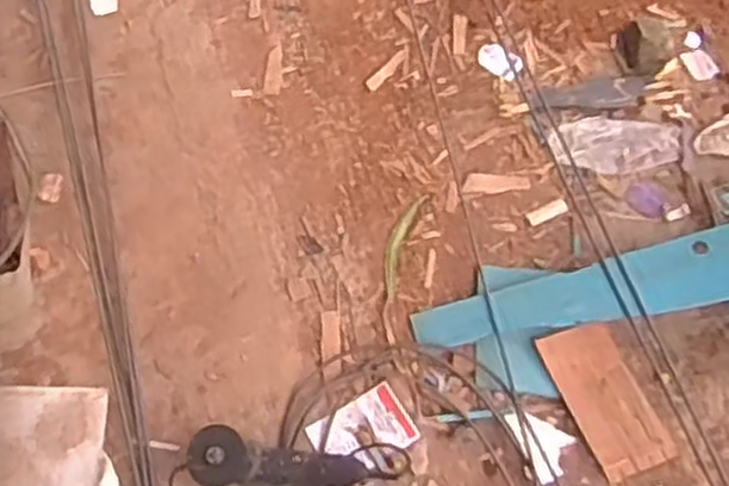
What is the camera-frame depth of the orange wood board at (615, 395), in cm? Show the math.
Opposite edges: (564, 330), (648, 472)
True span parallel to the image plane: about 28.1 cm
Apparent span = sqrt((648 - 564)^2 + (472 - 330)^2) = 165 px
Focal length: about 870 px
Distance from the camera = focal length * true span / apparent span = 870 * 28.1 / 165 = 148.2 cm
